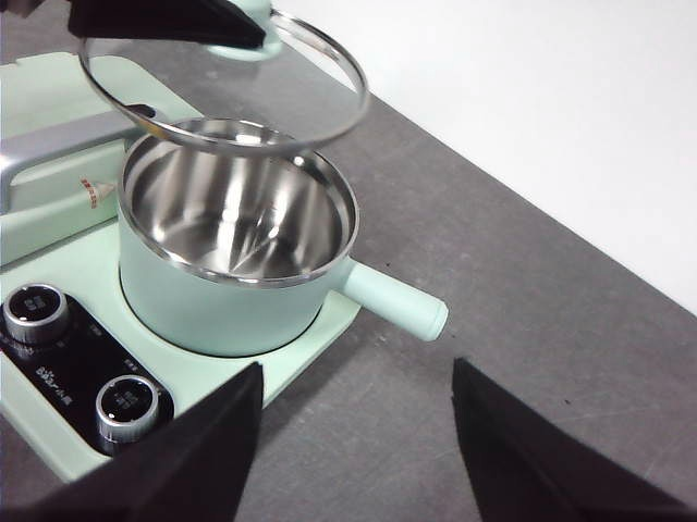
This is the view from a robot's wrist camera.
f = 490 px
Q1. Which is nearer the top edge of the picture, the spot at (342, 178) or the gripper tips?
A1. The spot at (342, 178).

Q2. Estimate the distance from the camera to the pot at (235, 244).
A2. Roughly 36.8 cm.

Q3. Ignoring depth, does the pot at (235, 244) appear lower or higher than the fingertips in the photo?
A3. Higher.

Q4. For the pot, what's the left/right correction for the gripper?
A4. Left by 9.1 cm.

